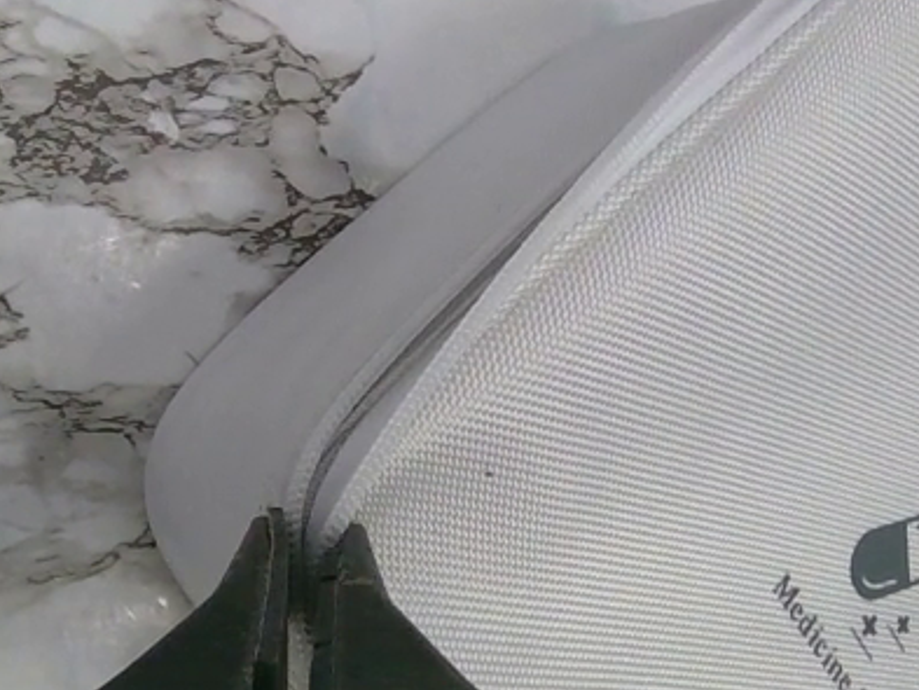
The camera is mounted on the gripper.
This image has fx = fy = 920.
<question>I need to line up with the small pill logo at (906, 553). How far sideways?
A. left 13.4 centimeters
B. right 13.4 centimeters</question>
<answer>B</answer>
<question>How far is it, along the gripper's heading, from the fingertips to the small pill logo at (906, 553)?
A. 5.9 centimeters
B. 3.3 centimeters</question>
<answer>B</answer>
